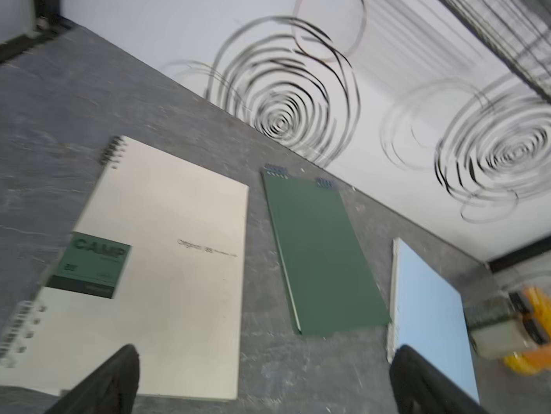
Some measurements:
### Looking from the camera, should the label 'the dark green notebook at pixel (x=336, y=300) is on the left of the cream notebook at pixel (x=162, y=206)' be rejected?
yes

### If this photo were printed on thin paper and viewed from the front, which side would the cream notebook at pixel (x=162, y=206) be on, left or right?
left

